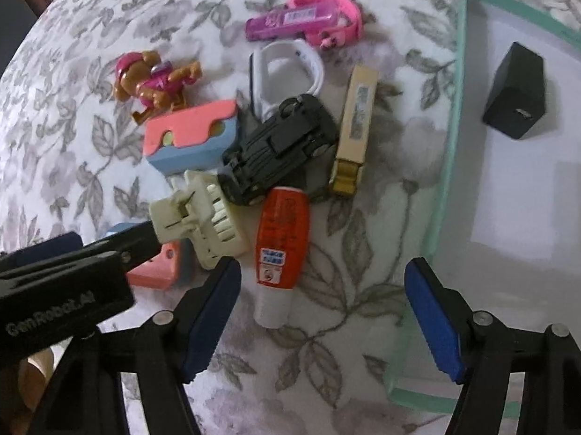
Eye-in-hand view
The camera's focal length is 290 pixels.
Prompt: Which side of the black cube near 515,97, left or right, should a spoon go if it must sit between the black cube near 515,97 and the orange tube in the picture?
Response: left

Prompt: Is it correct to say that the white watch sits farther from the camera than the black cube near 515,97?
Response: yes

Prompt: Scanning the image left to right, which of the orange tube or the black cube near 515,97 would the arm reach last?
Response: the black cube

Prompt: If a waterline drawn on the image rose steadily from its bottom edge, which of the orange tube or the black toy car would it reach last?
Response: the black toy car

